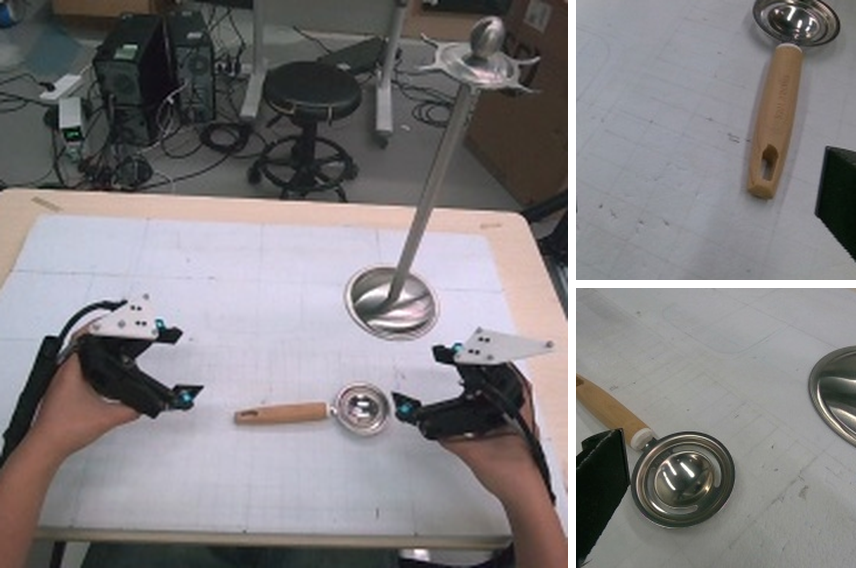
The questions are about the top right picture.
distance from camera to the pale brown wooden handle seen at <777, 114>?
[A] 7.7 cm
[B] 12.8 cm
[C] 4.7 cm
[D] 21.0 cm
[D] 21.0 cm
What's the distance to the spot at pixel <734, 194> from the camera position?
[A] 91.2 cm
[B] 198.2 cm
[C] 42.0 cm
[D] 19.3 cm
[D] 19.3 cm
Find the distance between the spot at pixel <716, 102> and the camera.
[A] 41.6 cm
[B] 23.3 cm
[B] 23.3 cm
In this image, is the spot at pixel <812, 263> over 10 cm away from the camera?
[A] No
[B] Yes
[B] Yes
